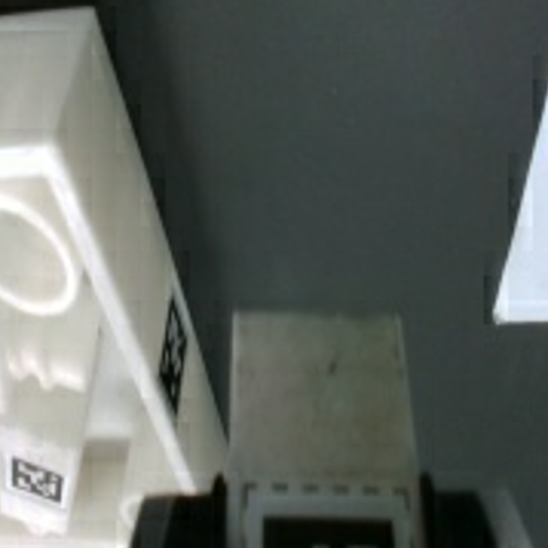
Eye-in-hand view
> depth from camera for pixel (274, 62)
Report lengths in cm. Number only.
14.1
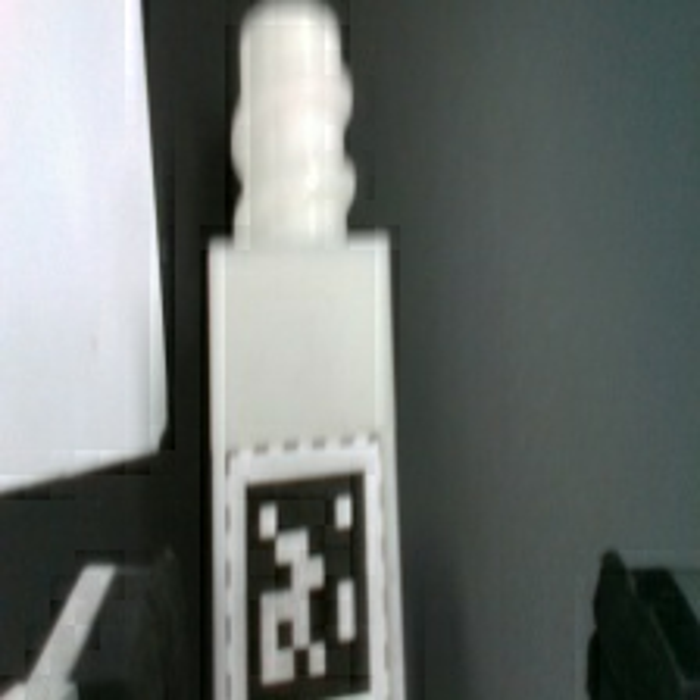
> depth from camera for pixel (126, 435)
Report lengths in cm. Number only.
10.5
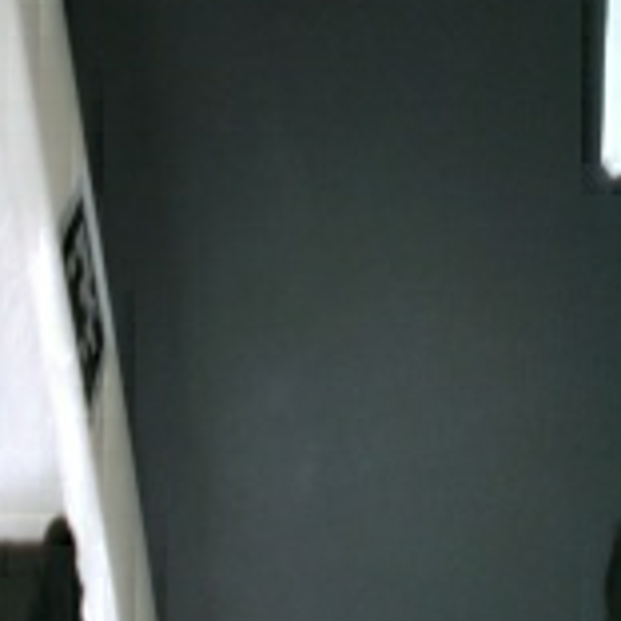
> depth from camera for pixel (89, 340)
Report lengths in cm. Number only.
12.9
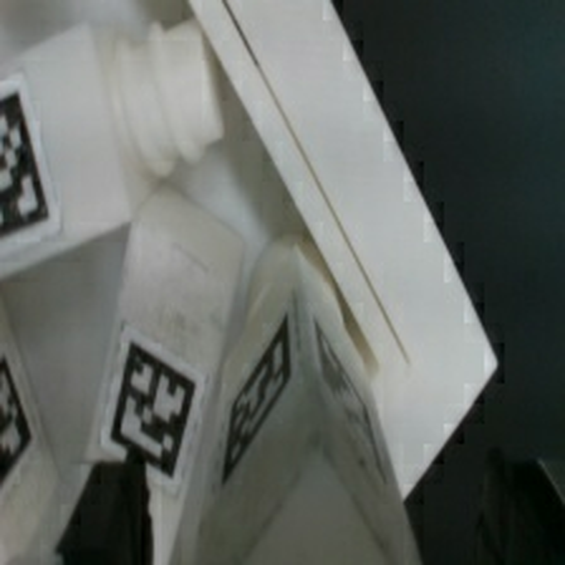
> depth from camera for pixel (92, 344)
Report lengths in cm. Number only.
14.9
